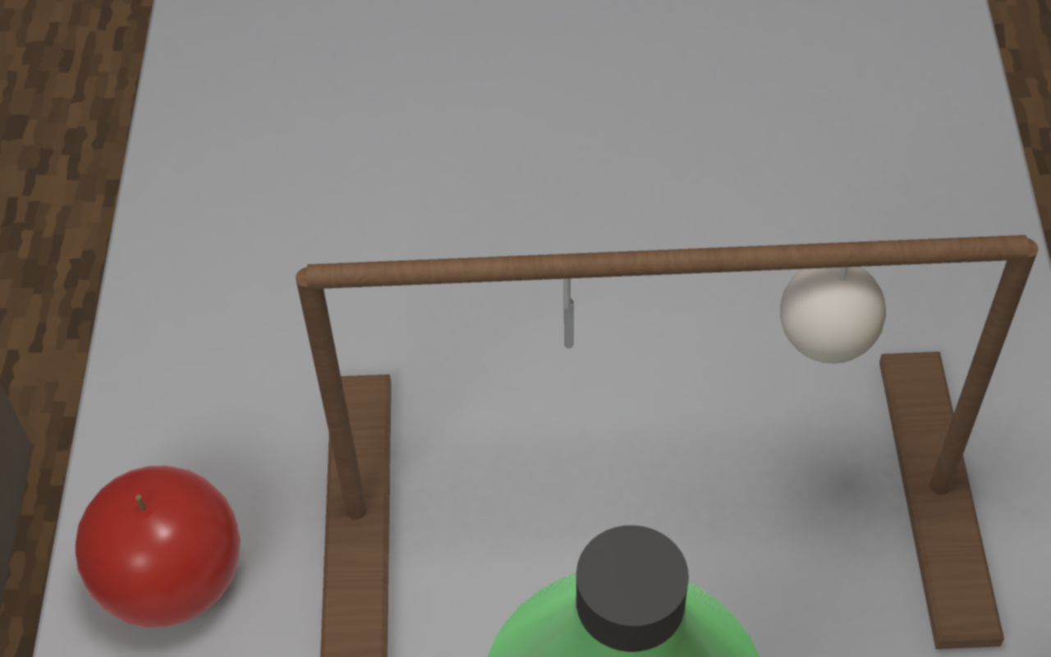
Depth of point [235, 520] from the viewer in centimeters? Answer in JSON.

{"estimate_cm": 76.5}

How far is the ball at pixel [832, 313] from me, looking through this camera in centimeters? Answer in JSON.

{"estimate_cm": 65.9}

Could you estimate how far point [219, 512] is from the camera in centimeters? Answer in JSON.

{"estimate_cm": 75.1}

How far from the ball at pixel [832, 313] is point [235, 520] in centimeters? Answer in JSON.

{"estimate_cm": 29.3}

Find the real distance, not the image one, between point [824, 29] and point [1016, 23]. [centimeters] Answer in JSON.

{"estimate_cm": 101.5}

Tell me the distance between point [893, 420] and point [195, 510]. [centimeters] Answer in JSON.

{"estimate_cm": 34.4}

